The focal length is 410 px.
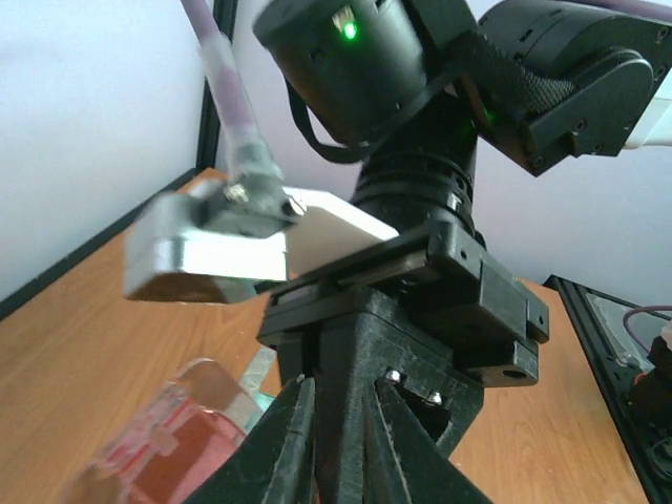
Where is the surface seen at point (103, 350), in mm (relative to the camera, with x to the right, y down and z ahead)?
(-232, 98, 412)

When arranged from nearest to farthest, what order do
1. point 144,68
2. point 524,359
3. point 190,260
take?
point 190,260, point 524,359, point 144,68

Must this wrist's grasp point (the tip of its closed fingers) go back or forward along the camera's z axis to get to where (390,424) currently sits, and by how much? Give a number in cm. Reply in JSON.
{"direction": "back", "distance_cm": 2.7}

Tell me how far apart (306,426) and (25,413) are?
38.2 cm

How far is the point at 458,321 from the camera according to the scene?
133 mm

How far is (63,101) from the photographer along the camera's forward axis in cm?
43.4

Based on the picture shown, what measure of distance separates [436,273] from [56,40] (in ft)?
1.51

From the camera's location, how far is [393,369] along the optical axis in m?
0.13

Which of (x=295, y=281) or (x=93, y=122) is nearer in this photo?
(x=295, y=281)

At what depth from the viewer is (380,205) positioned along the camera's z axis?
16.9 centimetres

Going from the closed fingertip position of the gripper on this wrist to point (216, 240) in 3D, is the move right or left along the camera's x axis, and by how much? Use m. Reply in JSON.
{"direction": "left", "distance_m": 0.033}

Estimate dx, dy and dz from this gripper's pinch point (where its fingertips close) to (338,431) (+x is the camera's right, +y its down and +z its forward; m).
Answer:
(0.000, 0.018, 0.026)

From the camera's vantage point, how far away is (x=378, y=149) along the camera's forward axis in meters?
0.19

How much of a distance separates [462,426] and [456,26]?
0.15 m

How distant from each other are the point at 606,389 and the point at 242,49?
0.79 m

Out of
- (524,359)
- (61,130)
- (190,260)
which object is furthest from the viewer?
(61,130)

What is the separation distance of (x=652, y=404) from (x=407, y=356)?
559mm

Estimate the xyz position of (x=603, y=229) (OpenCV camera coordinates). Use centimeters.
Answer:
(49.7, -4.4, 74.6)

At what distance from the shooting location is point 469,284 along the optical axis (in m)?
0.13

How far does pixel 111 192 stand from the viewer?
22.69 inches

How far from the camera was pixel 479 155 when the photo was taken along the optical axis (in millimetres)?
728

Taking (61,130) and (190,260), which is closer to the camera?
(190,260)

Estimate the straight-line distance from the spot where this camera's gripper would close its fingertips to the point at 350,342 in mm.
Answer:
32

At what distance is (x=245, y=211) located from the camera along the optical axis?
11.0 centimetres

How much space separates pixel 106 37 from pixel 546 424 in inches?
27.19

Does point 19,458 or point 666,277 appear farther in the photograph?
point 666,277

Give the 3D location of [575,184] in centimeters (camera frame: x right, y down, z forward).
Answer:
(42.9, -12.2, 71.8)
